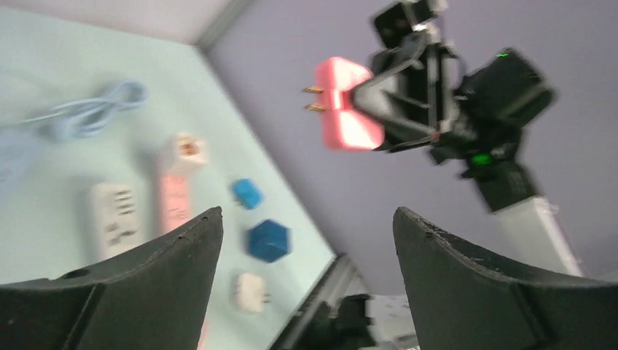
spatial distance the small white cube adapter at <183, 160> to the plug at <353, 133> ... 365 mm
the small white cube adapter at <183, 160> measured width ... 75 mm
